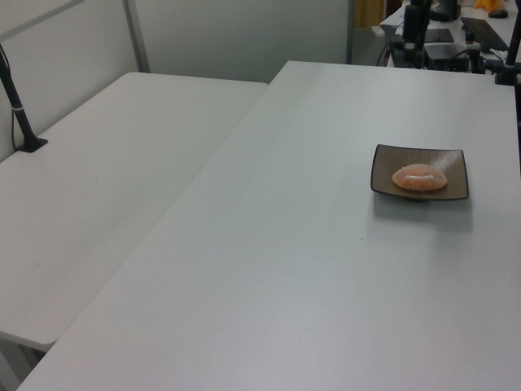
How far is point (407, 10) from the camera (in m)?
0.900
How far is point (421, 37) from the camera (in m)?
1.017
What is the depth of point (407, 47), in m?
0.942
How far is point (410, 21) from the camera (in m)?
0.904
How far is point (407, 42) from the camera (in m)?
0.937
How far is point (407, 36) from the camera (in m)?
0.917
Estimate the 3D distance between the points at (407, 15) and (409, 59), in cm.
8.7
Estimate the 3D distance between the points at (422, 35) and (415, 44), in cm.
9.3
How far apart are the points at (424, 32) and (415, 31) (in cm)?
11.9
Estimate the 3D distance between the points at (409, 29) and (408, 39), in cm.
3.2
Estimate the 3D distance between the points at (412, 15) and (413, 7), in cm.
1.4
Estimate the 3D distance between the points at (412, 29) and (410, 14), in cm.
4.5
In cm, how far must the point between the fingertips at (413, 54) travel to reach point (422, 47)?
4.5
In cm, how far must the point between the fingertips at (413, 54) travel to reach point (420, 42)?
4.6
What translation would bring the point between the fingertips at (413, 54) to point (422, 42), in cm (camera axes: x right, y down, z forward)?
2.4, -3.2, 2.4
